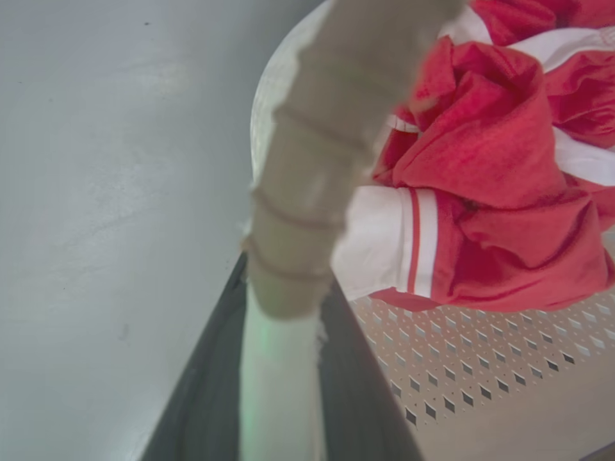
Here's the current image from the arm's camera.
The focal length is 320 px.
the spot at <95, 235> camera distance = 20.3 centimeters
nearer to lens (the spot at <422, 198> / the spot at <121, 337>) = the spot at <422, 198>
farthest of the spot at <101, 101> and the spot at <5, 411> = the spot at <5, 411>
range to the spot at <164, 74> = 17.9 centimeters
the spot at <95, 235> to the spot at <5, 411> straight line = 19.6 centimeters
measured depth of the spot at <452, 273> = 16.2 centimeters
